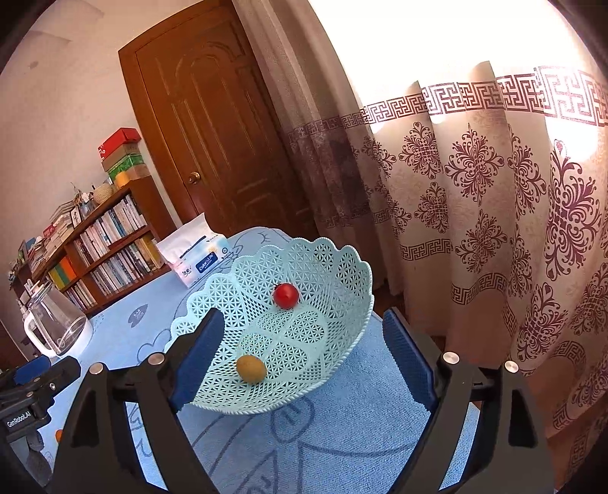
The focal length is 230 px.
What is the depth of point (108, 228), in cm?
107.2
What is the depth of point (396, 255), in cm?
93.8
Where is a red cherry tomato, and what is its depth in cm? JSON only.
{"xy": [285, 295], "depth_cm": 26.0}
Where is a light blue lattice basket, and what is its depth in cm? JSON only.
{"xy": [303, 344], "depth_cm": 21.6}
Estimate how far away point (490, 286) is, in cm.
41.0
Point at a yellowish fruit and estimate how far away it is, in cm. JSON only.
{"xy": [250, 368], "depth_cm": 18.1}
